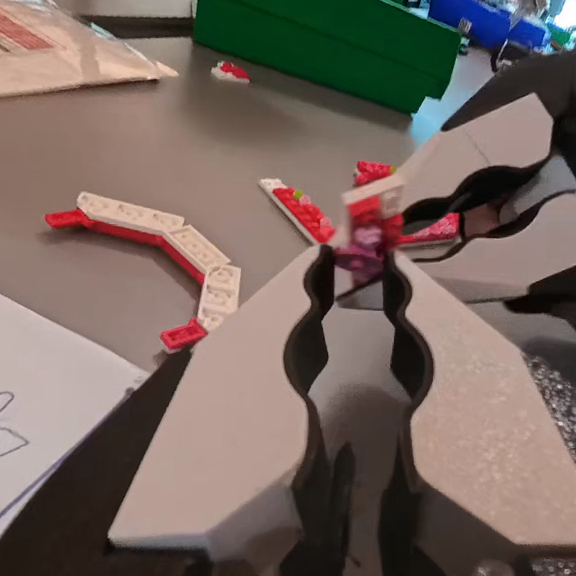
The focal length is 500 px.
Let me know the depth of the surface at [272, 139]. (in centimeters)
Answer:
41.1
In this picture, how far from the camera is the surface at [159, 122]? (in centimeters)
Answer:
36.9
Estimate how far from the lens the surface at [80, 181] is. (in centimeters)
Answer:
28.6
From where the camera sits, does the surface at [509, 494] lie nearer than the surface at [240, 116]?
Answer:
yes
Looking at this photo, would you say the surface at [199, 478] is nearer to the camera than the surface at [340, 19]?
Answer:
yes
